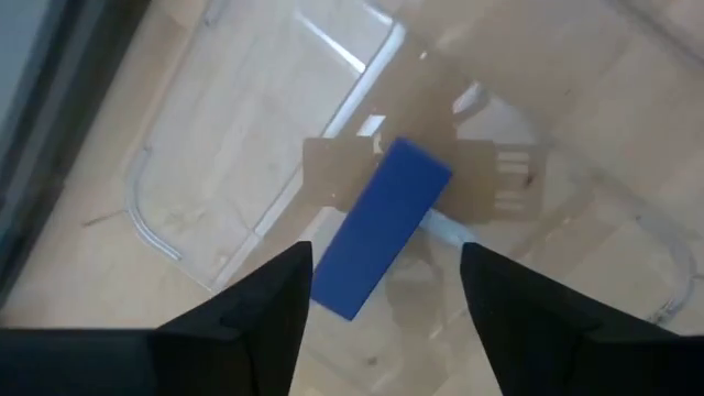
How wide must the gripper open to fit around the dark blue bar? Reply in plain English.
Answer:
Best guess: 24 millimeters.
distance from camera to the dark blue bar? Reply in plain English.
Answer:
Estimated at 132 millimeters.
